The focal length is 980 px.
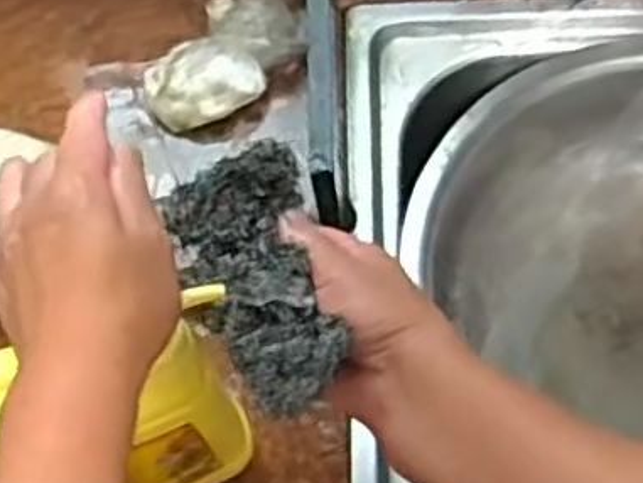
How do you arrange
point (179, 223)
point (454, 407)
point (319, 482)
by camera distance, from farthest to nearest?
point (319, 482), point (179, 223), point (454, 407)

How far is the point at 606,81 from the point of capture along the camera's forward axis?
29.36 inches

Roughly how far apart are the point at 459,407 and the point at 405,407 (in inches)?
1.08

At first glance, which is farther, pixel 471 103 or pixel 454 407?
pixel 471 103

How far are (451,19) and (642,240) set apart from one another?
22.5 centimetres

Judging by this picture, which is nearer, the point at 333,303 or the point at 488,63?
the point at 333,303

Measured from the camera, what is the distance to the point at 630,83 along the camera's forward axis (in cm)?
74.0

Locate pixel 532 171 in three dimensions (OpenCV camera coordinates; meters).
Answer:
(0.166, -0.055, 0.771)

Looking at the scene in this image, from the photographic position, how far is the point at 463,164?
2.289ft

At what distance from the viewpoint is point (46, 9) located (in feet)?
2.549

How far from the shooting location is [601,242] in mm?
766

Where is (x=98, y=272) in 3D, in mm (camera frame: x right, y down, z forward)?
(-86, 13, 396)

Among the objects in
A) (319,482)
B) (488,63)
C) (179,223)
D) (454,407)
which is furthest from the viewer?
(488,63)

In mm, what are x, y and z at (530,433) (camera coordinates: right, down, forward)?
(85, 77, 388)

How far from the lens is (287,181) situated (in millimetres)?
485

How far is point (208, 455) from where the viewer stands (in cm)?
54.5

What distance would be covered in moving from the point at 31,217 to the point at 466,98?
16.13 inches

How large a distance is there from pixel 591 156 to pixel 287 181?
0.372 meters

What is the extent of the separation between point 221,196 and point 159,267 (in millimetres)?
80

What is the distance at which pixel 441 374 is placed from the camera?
41.3 centimetres

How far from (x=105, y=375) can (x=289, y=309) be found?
100mm

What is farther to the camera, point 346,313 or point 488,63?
point 488,63

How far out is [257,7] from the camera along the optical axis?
0.722 m
